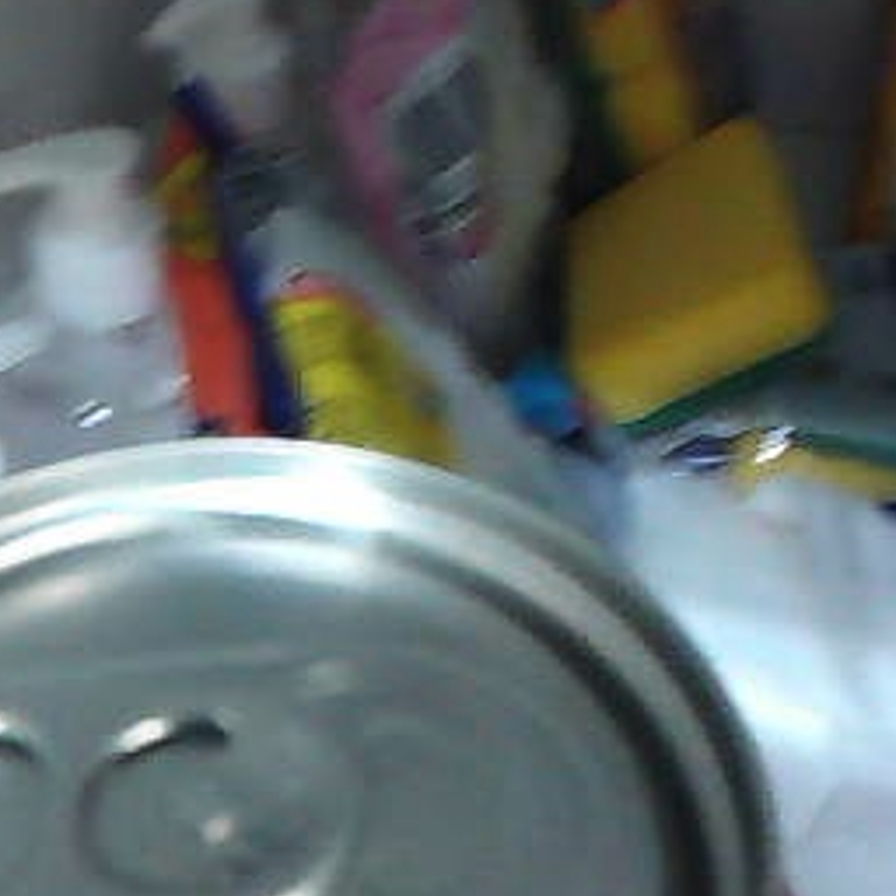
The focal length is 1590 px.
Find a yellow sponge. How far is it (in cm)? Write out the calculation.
Pixel: (694, 285)
Edge pixels: (569, 326), (797, 218)
Size in the image = sqrt((797 - 569)^2 + (326 - 218)^2) = 252 px
True size ≈ 7.0 cm
Distance from the camera = focal length * true size / size in the image = 1590 * 7.0 / 252 = 44.2 cm
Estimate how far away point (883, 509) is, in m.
0.427
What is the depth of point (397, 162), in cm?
42.5
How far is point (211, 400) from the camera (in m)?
0.324
